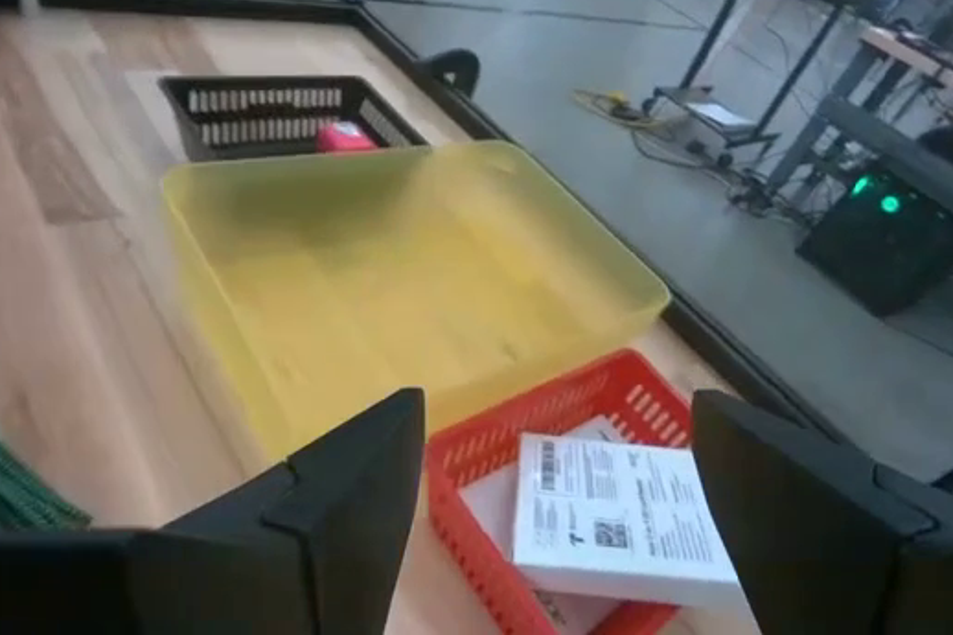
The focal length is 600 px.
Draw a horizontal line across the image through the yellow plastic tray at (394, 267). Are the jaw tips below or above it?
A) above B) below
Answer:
B)
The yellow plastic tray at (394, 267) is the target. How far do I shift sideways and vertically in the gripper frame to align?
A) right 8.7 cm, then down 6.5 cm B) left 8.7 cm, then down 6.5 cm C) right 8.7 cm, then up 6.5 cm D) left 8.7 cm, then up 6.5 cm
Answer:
B)
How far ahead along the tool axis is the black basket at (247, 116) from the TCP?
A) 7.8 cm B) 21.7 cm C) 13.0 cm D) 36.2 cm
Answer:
D)
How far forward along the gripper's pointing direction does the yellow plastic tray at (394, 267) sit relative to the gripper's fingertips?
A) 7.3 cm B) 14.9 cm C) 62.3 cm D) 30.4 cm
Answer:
D)
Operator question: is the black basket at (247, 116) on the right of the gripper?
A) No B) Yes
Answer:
A)
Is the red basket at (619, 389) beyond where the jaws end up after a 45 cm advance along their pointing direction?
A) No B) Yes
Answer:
A)
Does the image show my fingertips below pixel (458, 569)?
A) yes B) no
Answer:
B)
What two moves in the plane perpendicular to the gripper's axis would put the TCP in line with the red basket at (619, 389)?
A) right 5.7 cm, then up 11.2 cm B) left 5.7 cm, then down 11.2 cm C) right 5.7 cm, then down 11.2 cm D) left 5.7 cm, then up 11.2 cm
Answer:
C)
